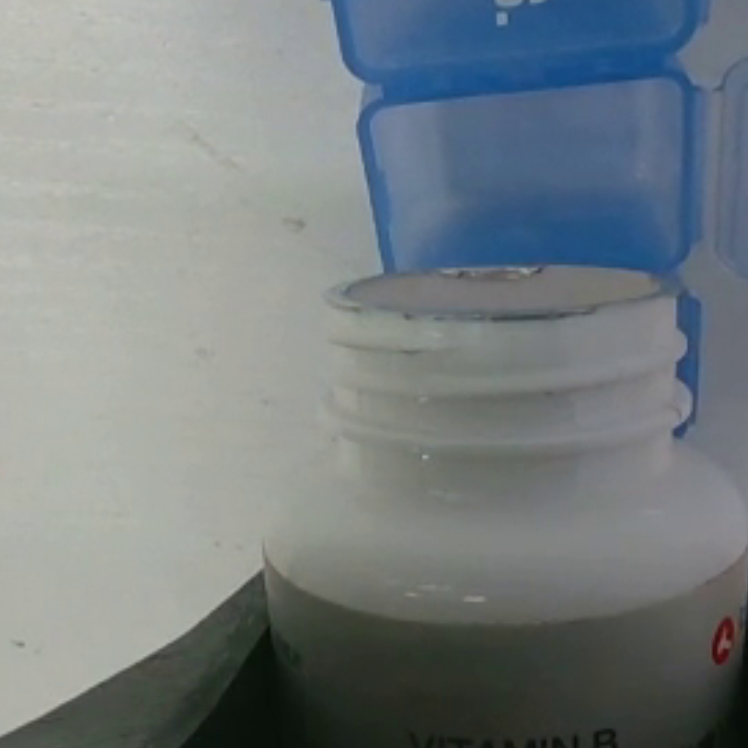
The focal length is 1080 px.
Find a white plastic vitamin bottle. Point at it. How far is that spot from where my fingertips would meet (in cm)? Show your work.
Where the fingertips would meet: at (516, 570), depth ≈ 14.9 cm
White plastic vitamin bottle: at (509, 569), depth ≈ 9.2 cm
Ahead = object depth - fingertip depth = 9.2 - 14.9 = -5.7 cm
Right of the fingertips ≈ 0.0 cm
Down from the fingertips ≈ -0.6 cm
Straight-line distance = sqrt(ahead^2 + right^2 + down^2) = sqrt((-5.7)^2 + 0.0^2 + (-0.6)^2) = 5.7 cm
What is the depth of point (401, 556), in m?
0.094
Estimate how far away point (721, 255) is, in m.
0.132
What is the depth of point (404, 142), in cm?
12.1
